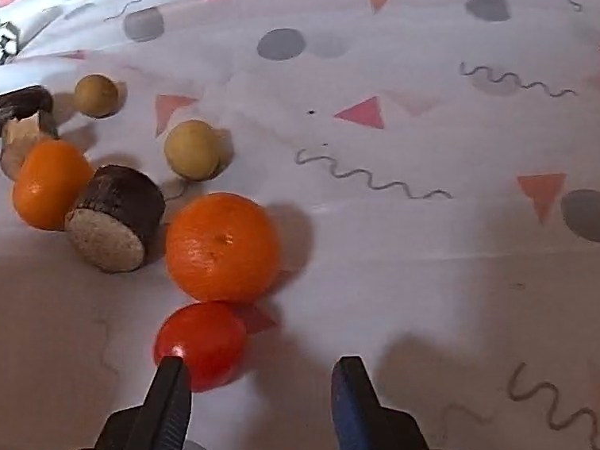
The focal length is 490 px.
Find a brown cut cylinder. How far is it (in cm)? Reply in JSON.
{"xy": [114, 216], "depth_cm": 17.0}
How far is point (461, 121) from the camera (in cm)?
21.4
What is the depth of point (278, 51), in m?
0.278
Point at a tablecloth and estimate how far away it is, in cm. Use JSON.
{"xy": [549, 240], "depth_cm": 16.4}
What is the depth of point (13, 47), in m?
0.366
